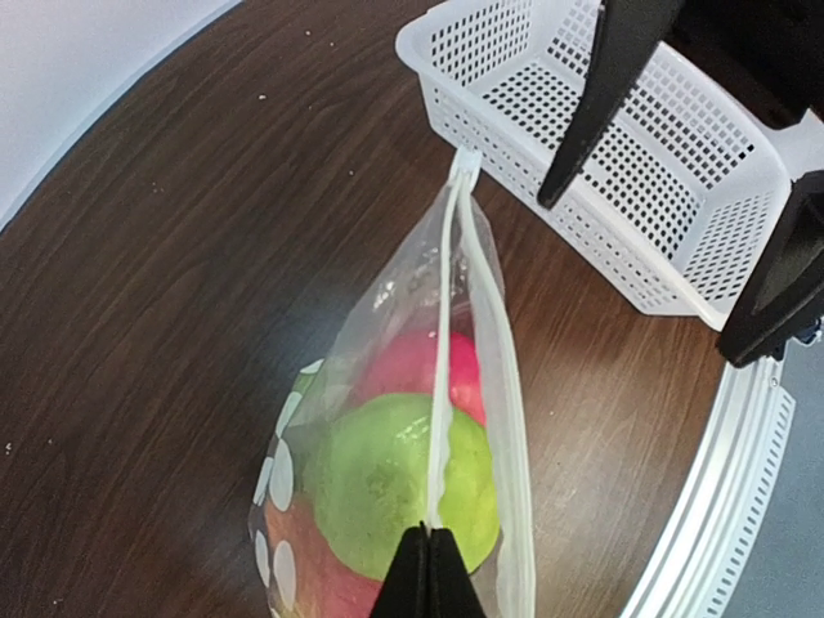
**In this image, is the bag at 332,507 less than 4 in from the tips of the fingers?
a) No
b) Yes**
b) Yes

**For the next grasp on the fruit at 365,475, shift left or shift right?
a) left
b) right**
a) left

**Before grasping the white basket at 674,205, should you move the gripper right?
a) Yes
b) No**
a) Yes

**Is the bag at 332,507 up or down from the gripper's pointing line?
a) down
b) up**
a) down

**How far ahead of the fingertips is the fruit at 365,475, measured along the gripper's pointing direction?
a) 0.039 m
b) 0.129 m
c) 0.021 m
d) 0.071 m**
a) 0.039 m

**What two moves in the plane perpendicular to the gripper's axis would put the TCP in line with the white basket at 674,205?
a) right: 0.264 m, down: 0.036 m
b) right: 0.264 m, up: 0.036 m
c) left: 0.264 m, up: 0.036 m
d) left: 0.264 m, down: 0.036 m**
b) right: 0.264 m, up: 0.036 m

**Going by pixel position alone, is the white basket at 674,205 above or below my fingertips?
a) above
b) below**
a) above

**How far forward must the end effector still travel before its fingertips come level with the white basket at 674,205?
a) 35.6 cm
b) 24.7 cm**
a) 35.6 cm

